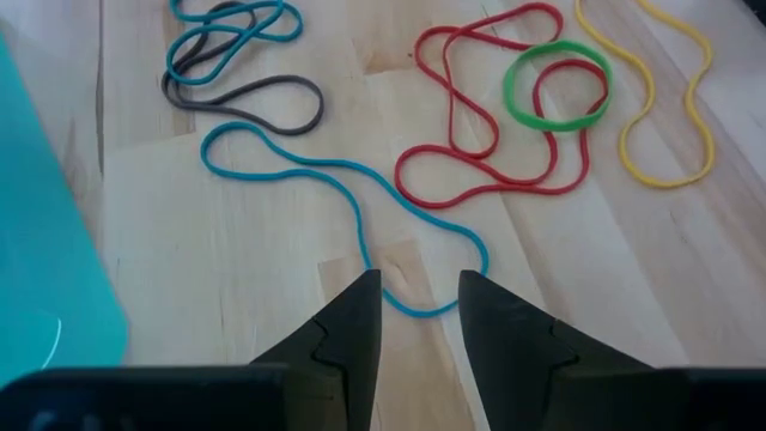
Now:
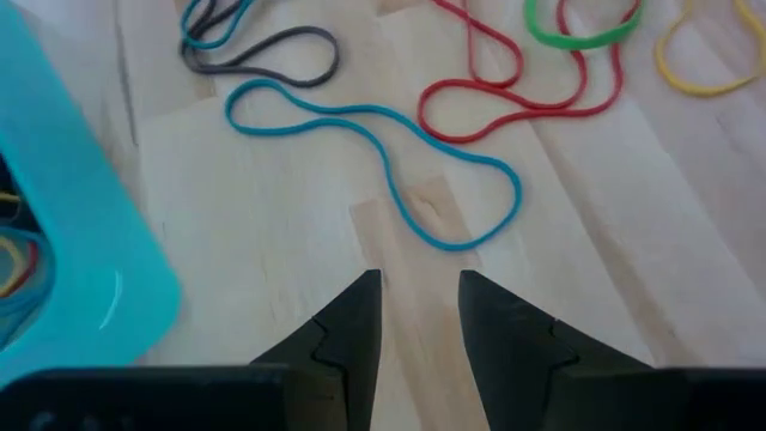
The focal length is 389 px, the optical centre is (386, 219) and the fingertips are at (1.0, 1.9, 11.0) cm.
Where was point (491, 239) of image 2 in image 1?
[454, 308]
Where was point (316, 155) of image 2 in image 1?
[290, 205]
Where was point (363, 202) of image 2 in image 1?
[332, 260]
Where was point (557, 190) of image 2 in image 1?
[521, 265]
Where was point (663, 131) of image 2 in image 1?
[622, 217]
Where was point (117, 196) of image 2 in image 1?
[71, 225]
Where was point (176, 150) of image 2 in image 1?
[144, 184]
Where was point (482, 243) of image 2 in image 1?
[447, 312]
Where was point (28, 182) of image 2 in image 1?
out of view
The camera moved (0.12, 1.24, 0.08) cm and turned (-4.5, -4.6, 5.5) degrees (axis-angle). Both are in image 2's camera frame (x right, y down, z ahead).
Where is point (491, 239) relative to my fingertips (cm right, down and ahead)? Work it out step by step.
Same point in image 1: (454, 308)
Lens distortion: small
Without the rotation = (454, 308) rotated by (4.5, 4.6, -5.5) degrees = (492, 269)
Parallax in y = 269 - 239 = 30 px
Pixels from centre = 269 - 219 = 50 px
Depth = (focal length * move down - pixels from centre * move ahead) / parallax = (389 * 1.24 - 50 * 0.08) / 30 = (482.36 - 4) / 30 = 478.36 / 30 = 15.9 cm
Right of the camera = (x - centre x) * depth / focal length = (491 - 386) * 15.9 / 389 = 4.3 cm
Down from the camera = (y - centre y) * depth / focal length = (239 - 219) * 15.9 / 389 = 0.8 cm
Offset = (right, down, depth) - fingertips = (4.3, 0.8, 15.9) - (1.0, 1.9, 11.0) = (3.3, -1.1, 4.9) cm
Between the fingers? no
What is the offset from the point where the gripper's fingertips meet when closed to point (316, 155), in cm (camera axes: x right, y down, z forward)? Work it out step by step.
Same point in image 1: (290, 205)
Lens distortion: small
Without the rotation = (290, 205) rotated by (4.5, 4.6, -5.5) degrees = (320, 182)
Parallax in y = 182 - 155 = 27 px
Pixels from centre = 182 - 219 = -37 px
Depth = (focal length * move down - pixels from centre * move ahead) / parallax = (389 * 1.24 - (-37) * 0.08) / 27 = (482.36 - (-2.96)) / 27 = 485.32 / 27 = 18.0 cm
Right of the camera = (x - centre x) * depth / focal length = (316 - 386) * 18.0 / 389 = -3.2 cm
Down from the camera = (y - centre y) * depth / focal length = (155 - 219) * 18.0 / 389 = -3.0 cm
Offset = (right, down, depth) - fingertips = (-3.2, -3.0, 18.0) - (1.0, 1.9, 11.0) = (-4.2, -4.9, 7.0) cm
Between the fingers? no
